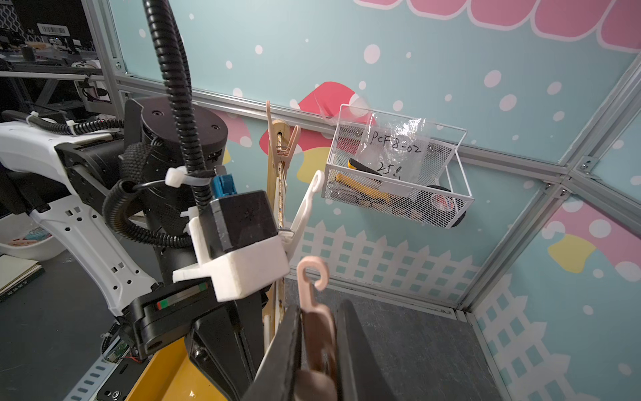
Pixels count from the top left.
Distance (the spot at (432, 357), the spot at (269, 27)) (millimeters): 772
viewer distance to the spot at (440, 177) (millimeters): 493
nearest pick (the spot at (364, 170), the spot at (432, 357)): spot at (364, 170)
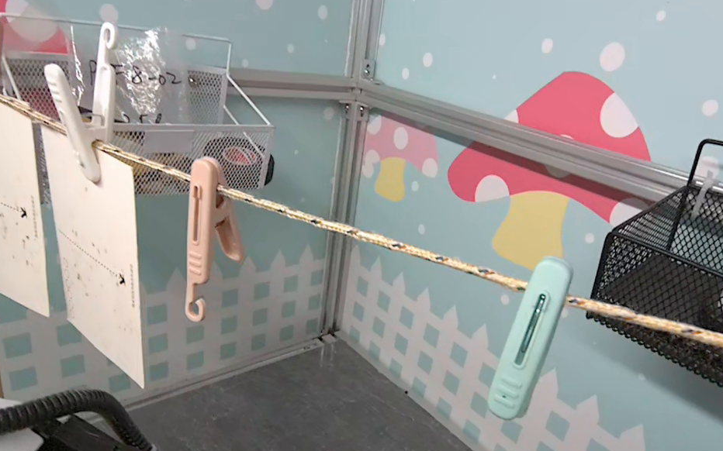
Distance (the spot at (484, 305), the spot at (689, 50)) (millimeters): 381
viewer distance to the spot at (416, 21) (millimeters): 812
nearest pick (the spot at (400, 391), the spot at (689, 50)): spot at (689, 50)
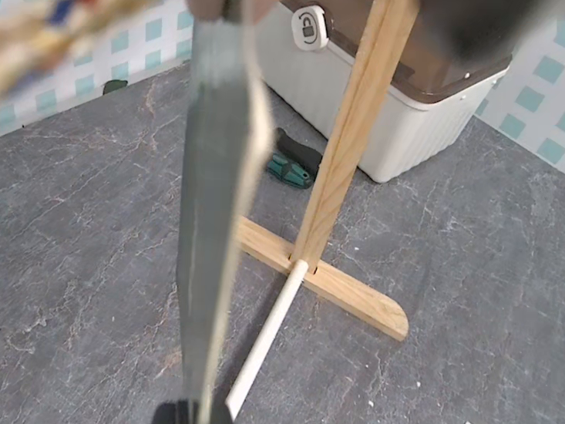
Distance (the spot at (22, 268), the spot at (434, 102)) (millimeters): 461
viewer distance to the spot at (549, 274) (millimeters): 656
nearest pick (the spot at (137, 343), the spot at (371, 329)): spot at (137, 343)
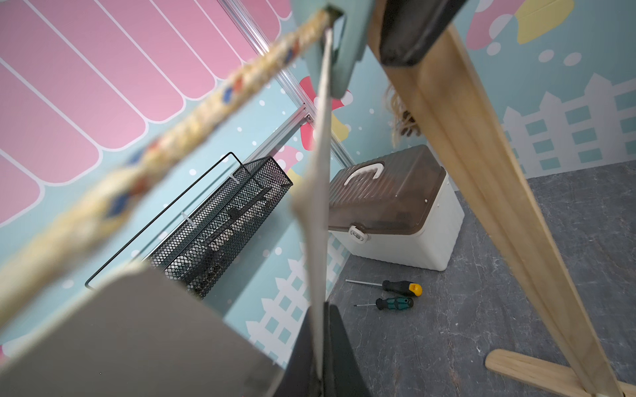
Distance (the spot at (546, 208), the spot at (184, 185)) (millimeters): 783
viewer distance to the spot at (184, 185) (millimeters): 540
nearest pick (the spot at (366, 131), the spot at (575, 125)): spot at (575, 125)
